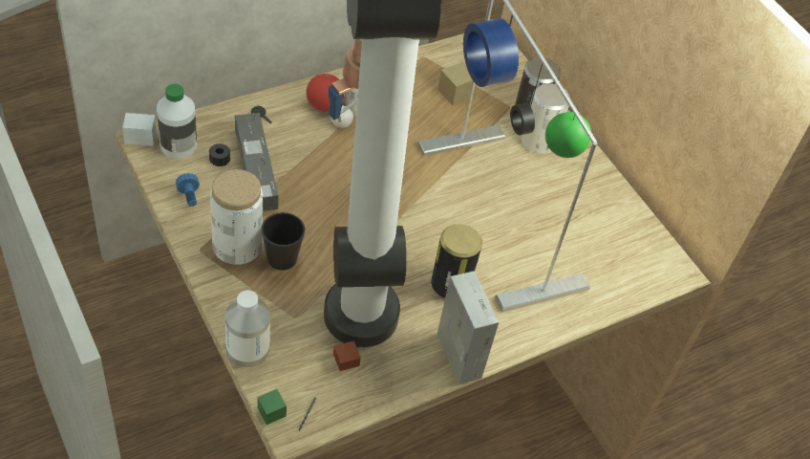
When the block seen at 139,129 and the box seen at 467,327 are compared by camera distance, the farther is the block.
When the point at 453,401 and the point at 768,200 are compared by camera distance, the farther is the point at 453,401.
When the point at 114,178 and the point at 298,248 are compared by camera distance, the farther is the point at 114,178.
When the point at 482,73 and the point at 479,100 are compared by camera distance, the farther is the point at 479,100.
